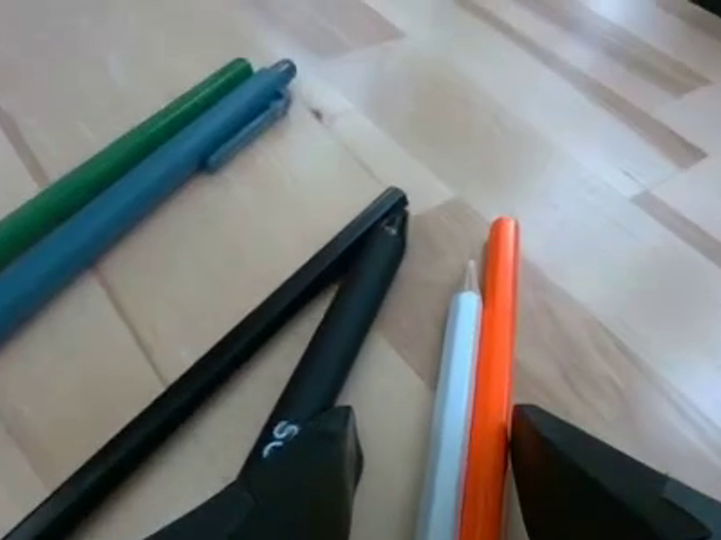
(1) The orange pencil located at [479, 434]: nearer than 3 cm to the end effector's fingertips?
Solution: Yes
